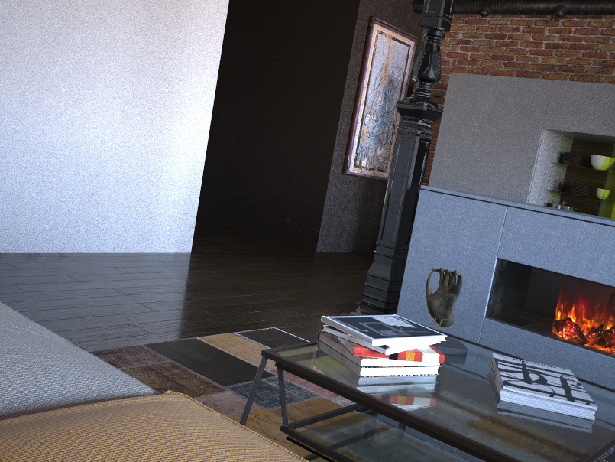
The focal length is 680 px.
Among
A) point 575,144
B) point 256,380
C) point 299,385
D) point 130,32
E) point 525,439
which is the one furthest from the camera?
point 575,144

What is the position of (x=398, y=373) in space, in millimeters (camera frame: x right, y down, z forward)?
(223, 350, 1651)

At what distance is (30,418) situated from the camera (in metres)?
1.14

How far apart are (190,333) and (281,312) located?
0.80 m

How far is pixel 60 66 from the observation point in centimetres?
414

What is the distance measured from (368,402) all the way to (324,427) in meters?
0.38

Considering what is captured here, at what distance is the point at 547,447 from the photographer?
134 cm

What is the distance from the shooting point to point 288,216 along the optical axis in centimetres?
660

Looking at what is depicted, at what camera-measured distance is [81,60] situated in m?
4.24

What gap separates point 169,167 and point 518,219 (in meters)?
2.68

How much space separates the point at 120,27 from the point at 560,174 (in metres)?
3.81

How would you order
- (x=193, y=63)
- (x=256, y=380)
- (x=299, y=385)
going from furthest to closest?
(x=193, y=63) > (x=299, y=385) > (x=256, y=380)

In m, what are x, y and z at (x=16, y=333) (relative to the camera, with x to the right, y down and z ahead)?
(-0.67, 0.24, 1.59)

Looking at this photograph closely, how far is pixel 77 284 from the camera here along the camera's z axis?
3.67 m

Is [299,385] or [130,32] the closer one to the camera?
[299,385]

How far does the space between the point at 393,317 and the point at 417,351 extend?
210mm

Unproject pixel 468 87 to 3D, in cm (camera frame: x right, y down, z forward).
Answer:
(139, -124, 583)

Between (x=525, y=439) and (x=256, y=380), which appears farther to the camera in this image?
(x=256, y=380)

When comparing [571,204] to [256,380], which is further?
[571,204]

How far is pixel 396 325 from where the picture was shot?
1.75 metres

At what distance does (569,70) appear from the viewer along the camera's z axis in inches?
235

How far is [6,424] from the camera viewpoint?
1.11 metres

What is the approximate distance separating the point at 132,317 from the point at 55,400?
193 cm
